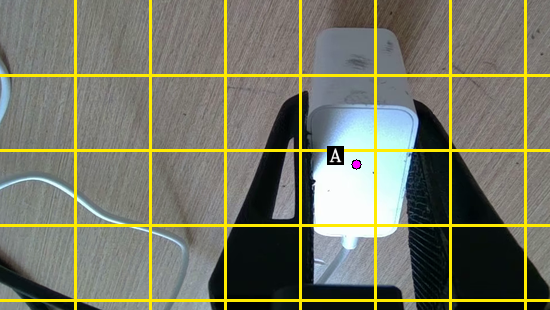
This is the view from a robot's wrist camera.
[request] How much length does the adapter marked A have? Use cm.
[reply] 7.0
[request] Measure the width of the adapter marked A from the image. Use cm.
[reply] 3.0
